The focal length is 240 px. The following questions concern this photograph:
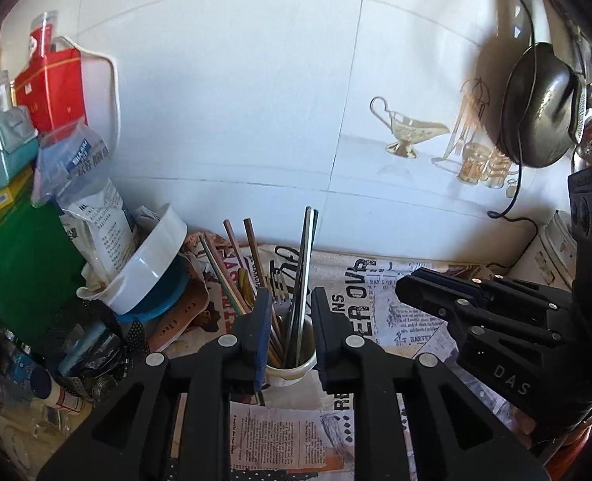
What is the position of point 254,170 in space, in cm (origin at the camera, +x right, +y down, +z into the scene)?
(-6.1, -10.4, 34.5)

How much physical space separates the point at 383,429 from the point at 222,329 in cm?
35.9

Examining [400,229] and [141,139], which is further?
[400,229]

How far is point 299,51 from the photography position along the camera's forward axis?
0.226m

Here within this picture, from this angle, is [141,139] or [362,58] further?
[141,139]

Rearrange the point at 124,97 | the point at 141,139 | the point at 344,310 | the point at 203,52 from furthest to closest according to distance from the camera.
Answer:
1. the point at 344,310
2. the point at 141,139
3. the point at 124,97
4. the point at 203,52

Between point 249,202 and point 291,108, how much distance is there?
0.546 ft

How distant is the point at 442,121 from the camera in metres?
0.271

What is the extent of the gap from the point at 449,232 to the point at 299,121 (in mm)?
353

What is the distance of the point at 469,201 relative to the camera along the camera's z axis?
36.0 centimetres

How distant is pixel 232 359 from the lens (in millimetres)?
73

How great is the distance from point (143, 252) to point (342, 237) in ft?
1.054

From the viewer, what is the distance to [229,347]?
0.245 feet

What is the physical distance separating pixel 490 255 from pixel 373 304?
0.347 m

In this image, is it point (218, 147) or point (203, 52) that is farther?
point (218, 147)

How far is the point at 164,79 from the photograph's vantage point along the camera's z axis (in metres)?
0.240

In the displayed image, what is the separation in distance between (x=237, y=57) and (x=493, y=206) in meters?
0.515

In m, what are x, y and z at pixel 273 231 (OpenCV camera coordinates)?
(-0.040, -0.015, 0.424)

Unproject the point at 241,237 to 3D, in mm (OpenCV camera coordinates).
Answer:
(-99, -5, 431)

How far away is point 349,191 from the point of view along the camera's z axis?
14.40 inches

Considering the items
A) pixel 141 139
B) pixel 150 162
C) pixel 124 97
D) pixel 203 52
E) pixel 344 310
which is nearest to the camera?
pixel 203 52

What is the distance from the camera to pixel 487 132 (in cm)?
26.7

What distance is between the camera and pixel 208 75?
24.4cm
